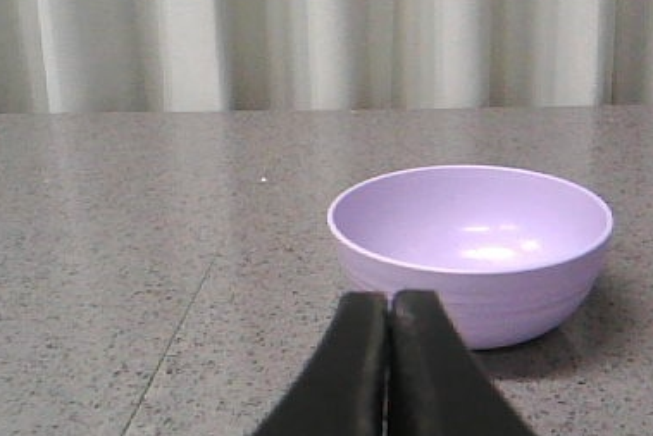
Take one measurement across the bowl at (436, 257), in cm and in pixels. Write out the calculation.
Real size: about 11.7 cm
Edge pixels: (338, 257), (605, 257)
Size in pixels = 605 - 338 = 267 px
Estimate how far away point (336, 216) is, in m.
0.413
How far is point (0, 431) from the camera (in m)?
0.350
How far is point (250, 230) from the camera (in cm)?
54.4
